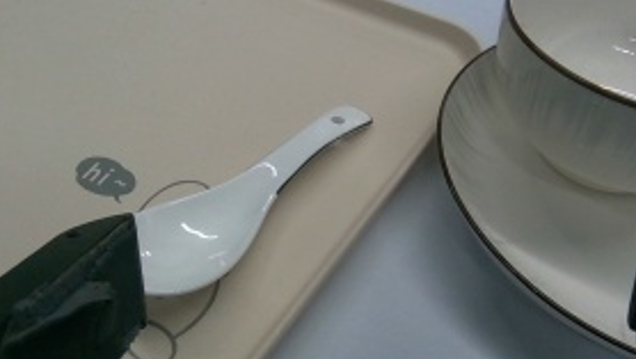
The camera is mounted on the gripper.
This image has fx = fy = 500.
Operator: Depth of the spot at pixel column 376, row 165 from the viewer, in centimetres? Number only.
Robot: 22.4
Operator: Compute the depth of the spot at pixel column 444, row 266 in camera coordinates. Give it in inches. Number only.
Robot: 7.5
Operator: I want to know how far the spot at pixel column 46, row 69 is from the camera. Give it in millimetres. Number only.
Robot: 278
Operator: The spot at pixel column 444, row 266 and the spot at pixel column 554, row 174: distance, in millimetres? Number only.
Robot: 66
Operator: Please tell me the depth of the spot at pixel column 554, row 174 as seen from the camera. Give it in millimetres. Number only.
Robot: 210
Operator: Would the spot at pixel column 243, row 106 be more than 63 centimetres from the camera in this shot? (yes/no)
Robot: No
